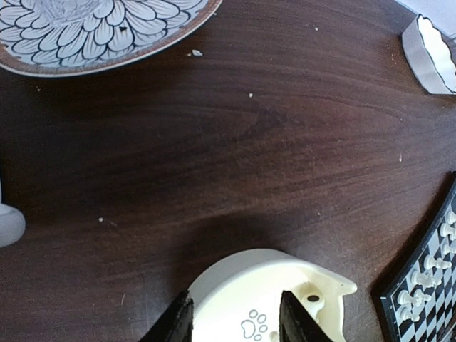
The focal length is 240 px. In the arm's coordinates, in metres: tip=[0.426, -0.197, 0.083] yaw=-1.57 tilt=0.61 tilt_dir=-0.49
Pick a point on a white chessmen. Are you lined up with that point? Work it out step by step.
White chessmen: at (431, 263)
Where the gripper would land, going straight down: (204, 262)
Gap right in the image: about 0.281 m
Gap up in the image: about -0.041 m
Image right, in the arm's axes = (cos(yaw), sin(yaw)) = (cos(-1.57), sin(-1.57)) = (0.001, -1.000)
Image up, in the arm's axes = (-sin(yaw), cos(yaw)) = (1.000, 0.001)
Move = gap right * image right + gap up * image up = 0.281 * (0.001, -1.000) + (-0.041) * (1.000, 0.001) = (-0.041, -0.281) m
New position = tip + move = (0.426, -0.197) + (-0.041, -0.281) = (0.385, -0.478) m
Distance to move = sqrt((-0.041)^2 + (-0.281)^2) = 0.284 m
Lined up (within 0.02 m)? 0.284 >= 0.02, so no
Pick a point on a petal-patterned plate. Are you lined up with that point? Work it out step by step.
Petal-patterned plate: at (51, 38)
Where the gripper would land, going straight down: (204, 262)
Gap right in the image: about -0.128 m
Gap up in the image: about 0.158 m
Image right, in the arm's axes = (cos(yaw), sin(yaw)) = (cos(-1.57), sin(-1.57)) = (0.001, -1.000)
Image up, in the arm's axes = (-sin(yaw), cos(yaw)) = (1.000, 0.001)
Move = gap right * image right + gap up * image up = -0.128 * (0.001, -1.000) + 0.158 * (1.000, 0.001) = (0.158, 0.128) m
New position = tip + move = (0.426, -0.197) + (0.158, 0.128) = (0.584, -0.069) m
Distance to move = sqrt(0.158^2 + 0.128^2) = 0.203 m
Lined up (within 0.02 m)? 0.203 >= 0.02, so no
